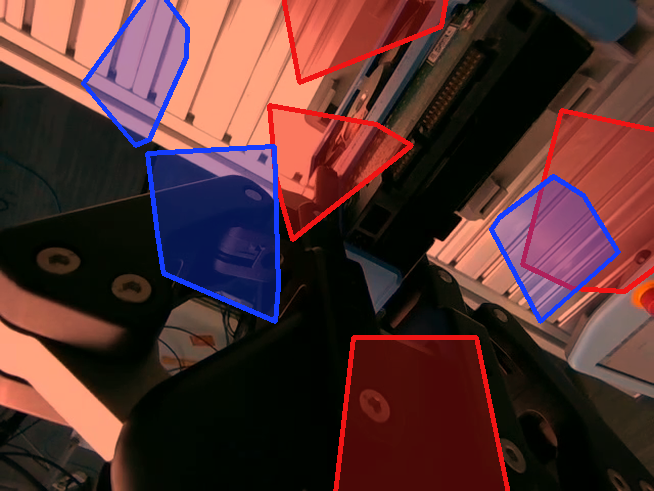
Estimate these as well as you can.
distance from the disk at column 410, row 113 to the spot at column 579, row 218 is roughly 380 mm
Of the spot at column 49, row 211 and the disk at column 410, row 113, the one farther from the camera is the spot at column 49, row 211.
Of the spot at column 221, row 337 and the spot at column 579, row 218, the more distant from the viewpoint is the spot at column 221, row 337.
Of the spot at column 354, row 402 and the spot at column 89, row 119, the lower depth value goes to the spot at column 354, row 402.
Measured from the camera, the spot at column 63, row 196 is 1400 mm away.
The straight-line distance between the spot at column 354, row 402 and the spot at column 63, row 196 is 1631 mm.
